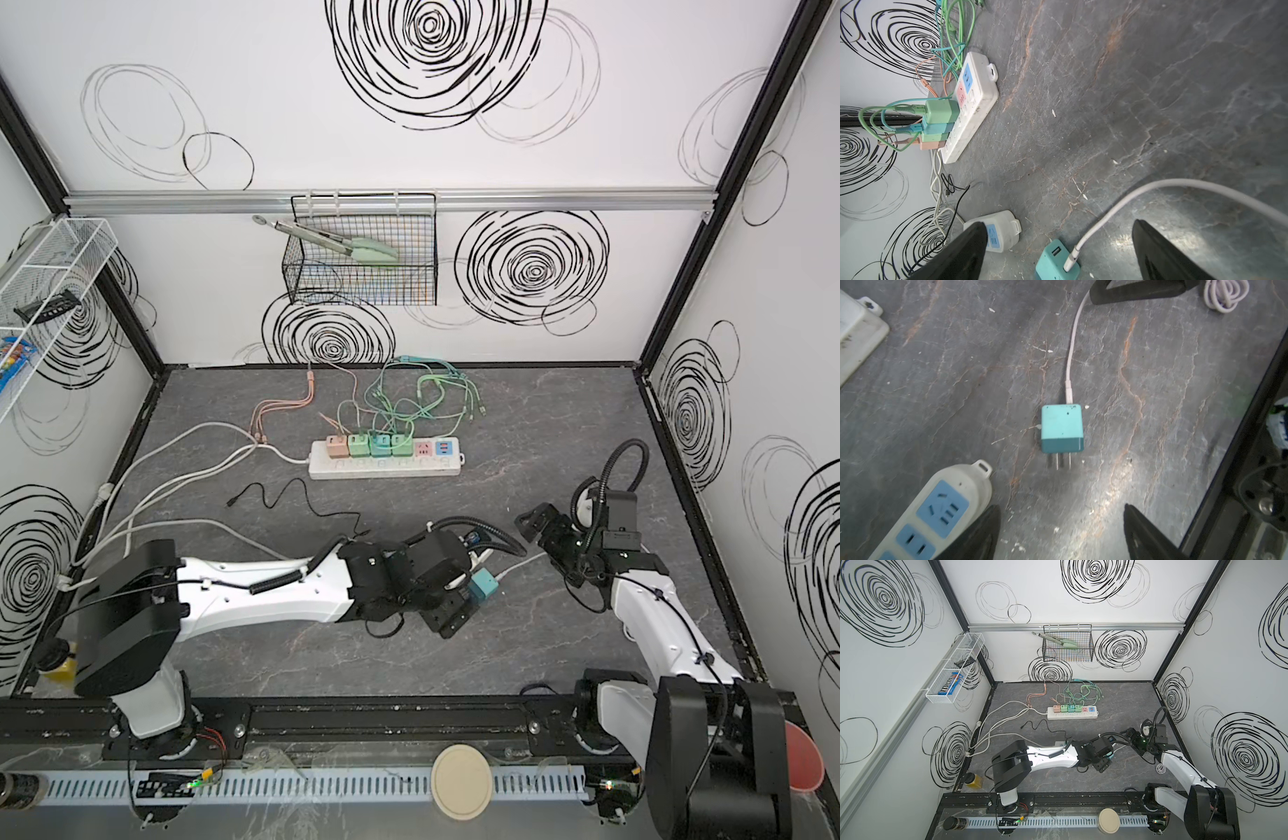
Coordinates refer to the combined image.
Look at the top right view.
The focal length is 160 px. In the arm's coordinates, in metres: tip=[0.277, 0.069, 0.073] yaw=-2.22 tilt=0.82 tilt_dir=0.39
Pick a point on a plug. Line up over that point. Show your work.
Plug: pixel (1057, 265)
Going straight down, the gripper lands at: (1106, 193)
Error right in the picture: about -0.043 m
Error up in the picture: about -0.079 m
Picture right, in the arm's axes = (cos(yaw), sin(yaw)) = (cos(-2.22), sin(-2.22)) = (-0.605, -0.797)
Picture up, in the arm's axes = (-sin(yaw), cos(yaw)) = (0.797, -0.605)
Move = error right * picture right + error up * picture up = -0.043 * (-0.605, -0.797) + (-0.079) * (0.797, -0.605) = (-0.037, 0.082) m
Target = tip + move = (0.277, 0.069) + (-0.037, 0.082) = (0.240, 0.151) m
Distance to move = sqrt((-0.037)^2 + 0.082^2) = 0.090 m
Lined up before moving (within 0.02 m)? 0.090 >= 0.02, so no
